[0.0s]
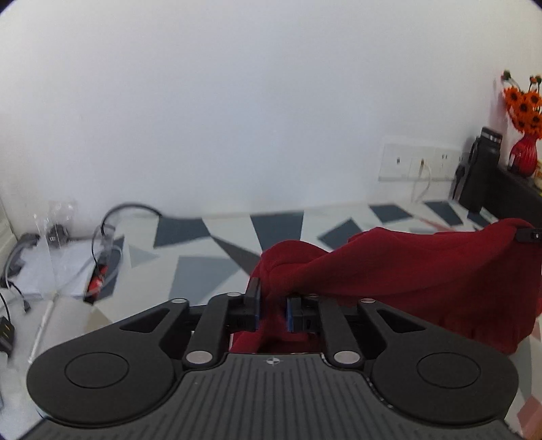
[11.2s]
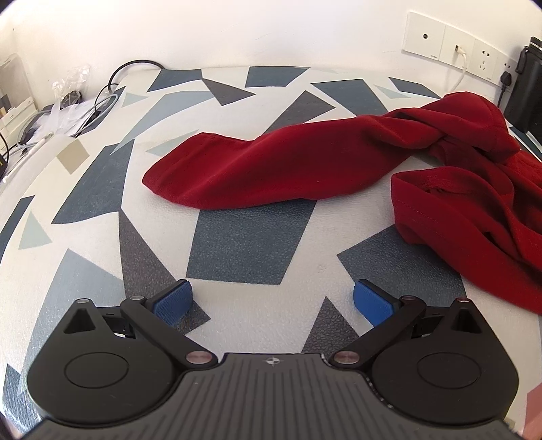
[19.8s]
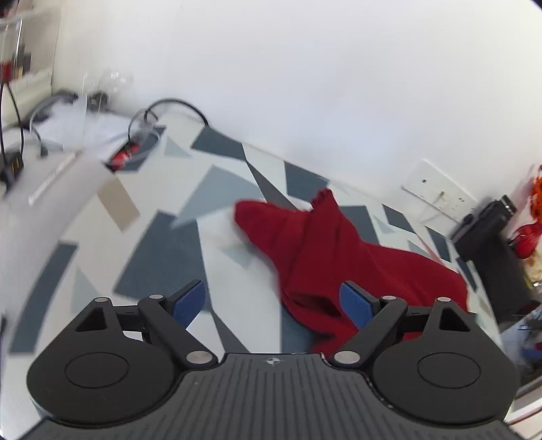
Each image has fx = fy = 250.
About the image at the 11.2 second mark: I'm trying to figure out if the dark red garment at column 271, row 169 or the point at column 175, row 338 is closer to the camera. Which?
That would be the point at column 175, row 338.

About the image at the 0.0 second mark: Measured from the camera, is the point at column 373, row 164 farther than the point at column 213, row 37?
Yes

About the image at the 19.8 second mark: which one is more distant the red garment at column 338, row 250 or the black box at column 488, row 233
The black box sits farther back.

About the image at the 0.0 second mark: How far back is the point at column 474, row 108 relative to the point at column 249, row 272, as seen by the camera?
Approximately 0.106m.

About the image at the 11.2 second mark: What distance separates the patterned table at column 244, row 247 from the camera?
0.174m, roughly.

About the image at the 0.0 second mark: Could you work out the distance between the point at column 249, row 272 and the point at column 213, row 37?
Roughly 0.385m.

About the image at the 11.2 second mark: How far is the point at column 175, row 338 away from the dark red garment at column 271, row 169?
They're about 0.142m apart.

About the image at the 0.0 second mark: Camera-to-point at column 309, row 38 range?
Looks like 0.350m.

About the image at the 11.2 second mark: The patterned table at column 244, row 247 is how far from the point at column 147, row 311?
Best guess: 0.098m.

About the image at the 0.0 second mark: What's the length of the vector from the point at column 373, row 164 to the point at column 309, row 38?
Around 0.296m, point to point.

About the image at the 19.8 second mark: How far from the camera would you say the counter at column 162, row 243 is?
0.283m, roughly.

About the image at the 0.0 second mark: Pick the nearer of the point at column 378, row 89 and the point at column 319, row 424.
That's the point at column 319, row 424.

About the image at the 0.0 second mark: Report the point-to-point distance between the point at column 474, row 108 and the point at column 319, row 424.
About 0.790m.

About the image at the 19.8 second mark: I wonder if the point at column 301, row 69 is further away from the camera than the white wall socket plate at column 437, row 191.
No

